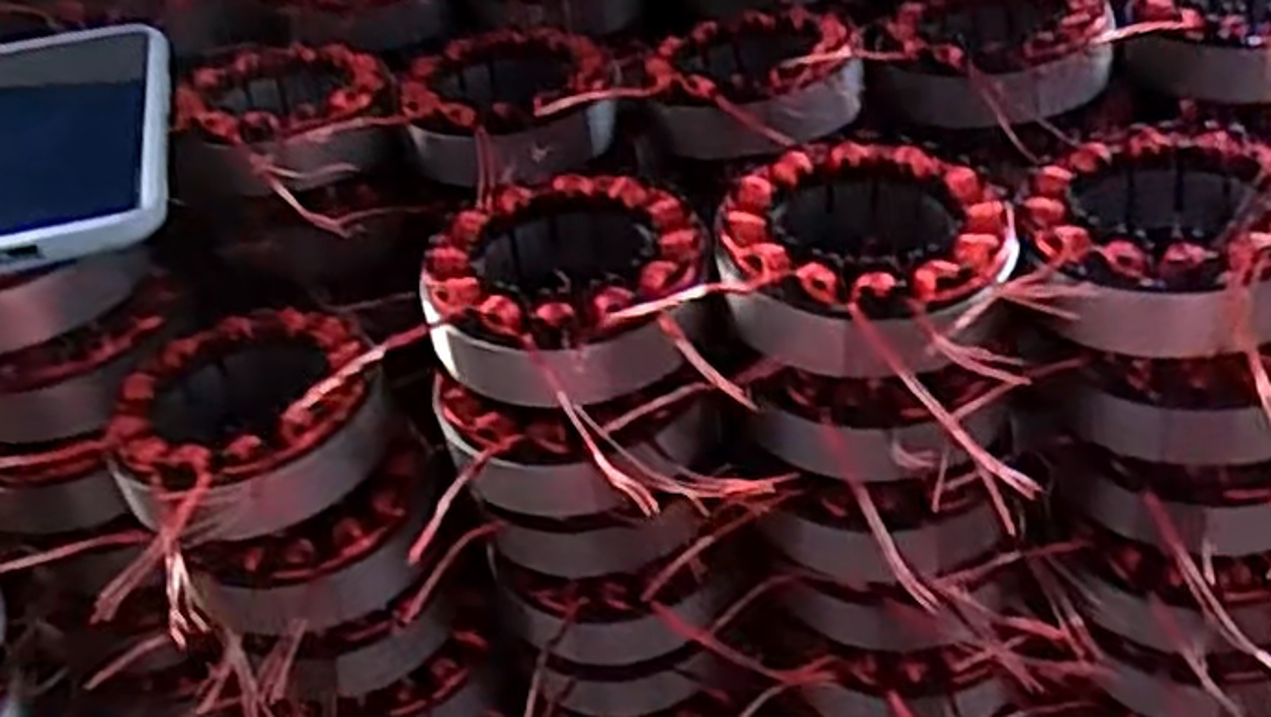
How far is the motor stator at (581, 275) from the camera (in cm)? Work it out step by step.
Endpoints: (420, 272), (706, 272)
Physical size ≈ 8.8 cm
Size in pixels = 706 − 420 = 286 px
Focal length ≈ 1270 px
Distance = focal length × physical size ÷ size in pixels = 1270 × 8.8 ÷ 286 = 39.1 cm
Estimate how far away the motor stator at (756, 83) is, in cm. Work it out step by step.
Endpoints: (651, 109), (863, 62)
Physical size ≈ 8.5 cm
Size in pixels = √((863 − 651)² + (109 − 62)²) = 217 px
Distance = focal length × physical size ÷ size in pixels = 1270 × 8.5 ÷ 217 = 49.7 cm
